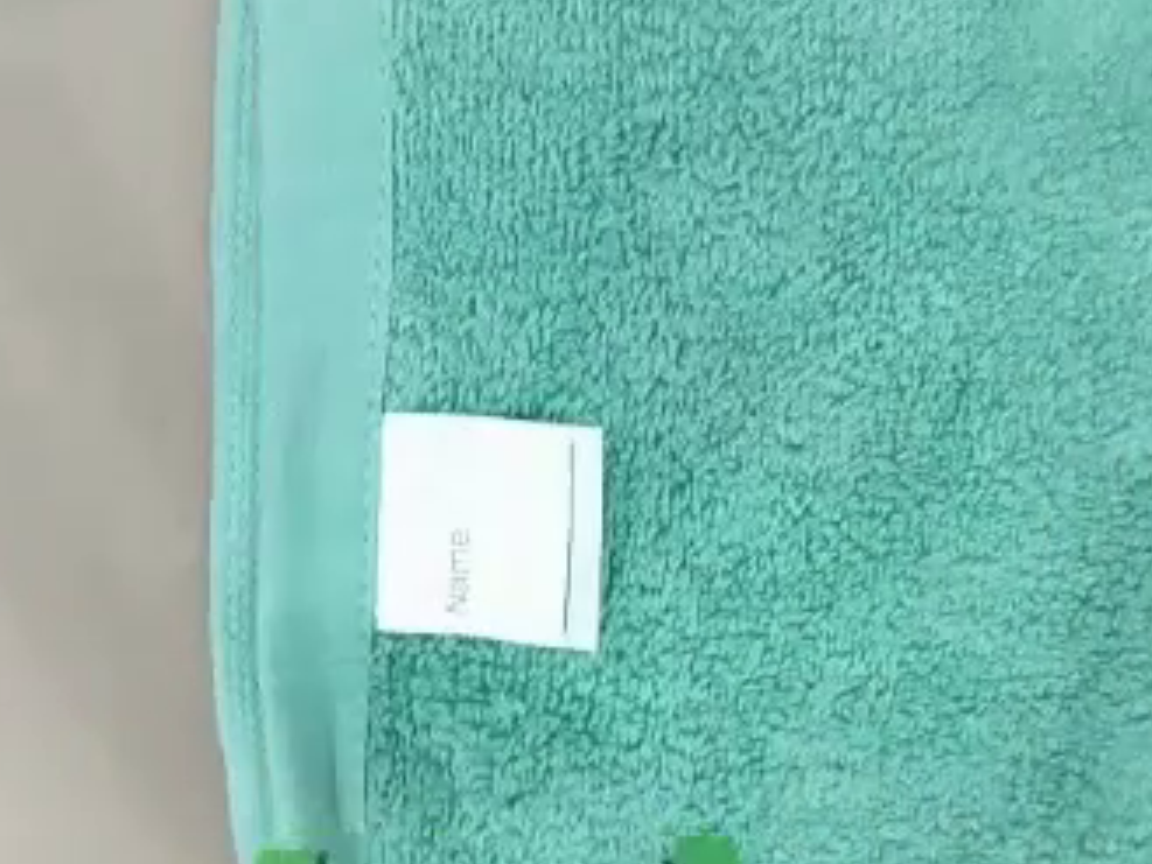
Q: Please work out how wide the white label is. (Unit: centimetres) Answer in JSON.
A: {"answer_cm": 3.2}
